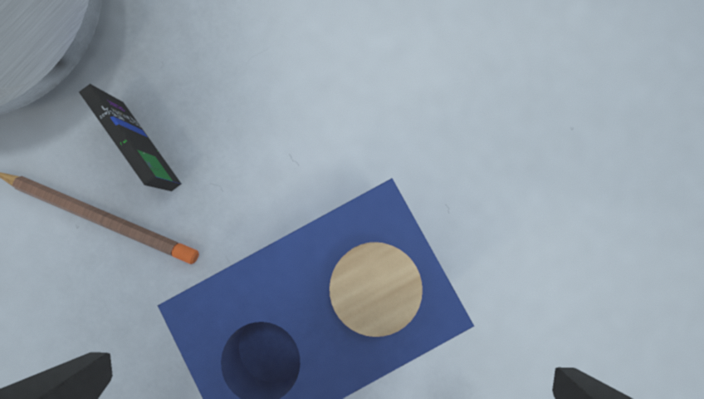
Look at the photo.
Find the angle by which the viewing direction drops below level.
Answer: About 85 degrees.
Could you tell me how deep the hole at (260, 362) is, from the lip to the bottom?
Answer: About 0.022m.
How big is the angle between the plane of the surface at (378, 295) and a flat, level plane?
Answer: About 0 degrees.
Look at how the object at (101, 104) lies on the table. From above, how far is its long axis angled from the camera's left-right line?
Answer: About 53 degrees.
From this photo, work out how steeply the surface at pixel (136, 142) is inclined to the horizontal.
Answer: About 89 degrees.
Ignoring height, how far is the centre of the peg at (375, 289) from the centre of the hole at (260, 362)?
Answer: About 0.047m.
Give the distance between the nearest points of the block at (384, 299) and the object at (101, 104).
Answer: About 0.057m.
